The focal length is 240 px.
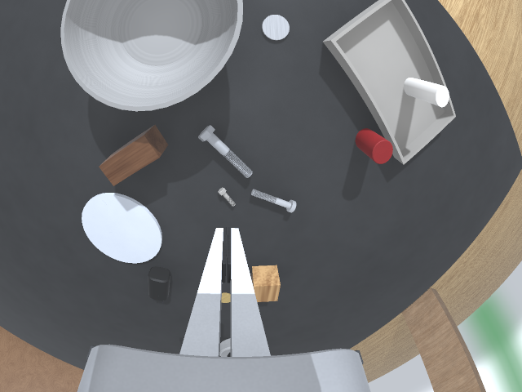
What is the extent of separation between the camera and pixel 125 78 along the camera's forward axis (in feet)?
0.456

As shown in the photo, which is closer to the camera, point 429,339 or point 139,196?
point 139,196

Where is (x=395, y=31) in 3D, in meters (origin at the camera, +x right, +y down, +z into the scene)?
(0.119, -0.136, 0.151)

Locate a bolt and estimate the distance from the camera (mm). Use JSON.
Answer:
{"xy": [225, 150], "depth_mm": 186}

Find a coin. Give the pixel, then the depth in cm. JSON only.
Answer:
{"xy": [276, 26], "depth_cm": 14.7}

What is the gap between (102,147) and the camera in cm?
17.9

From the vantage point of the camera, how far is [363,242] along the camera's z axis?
273 millimetres

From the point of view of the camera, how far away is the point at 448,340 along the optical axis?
1.241 m

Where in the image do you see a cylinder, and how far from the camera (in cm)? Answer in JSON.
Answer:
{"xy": [374, 145], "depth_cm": 17.5}

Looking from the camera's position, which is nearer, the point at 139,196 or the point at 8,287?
the point at 139,196

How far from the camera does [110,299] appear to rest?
29.5cm

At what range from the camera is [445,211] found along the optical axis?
267 mm

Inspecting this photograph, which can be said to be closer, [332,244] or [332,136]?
[332,136]

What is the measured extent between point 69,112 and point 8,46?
0.366ft

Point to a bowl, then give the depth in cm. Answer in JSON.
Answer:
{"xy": [147, 48], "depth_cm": 14.1}

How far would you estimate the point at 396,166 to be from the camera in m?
0.223

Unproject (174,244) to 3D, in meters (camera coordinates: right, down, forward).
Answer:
(-0.092, 0.052, 0.244)

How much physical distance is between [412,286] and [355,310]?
0.113 metres

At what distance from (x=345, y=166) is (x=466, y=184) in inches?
8.18

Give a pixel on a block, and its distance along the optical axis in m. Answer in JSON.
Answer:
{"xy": [134, 155], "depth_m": 0.160}

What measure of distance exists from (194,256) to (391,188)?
0.227 metres

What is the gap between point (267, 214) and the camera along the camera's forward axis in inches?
9.28
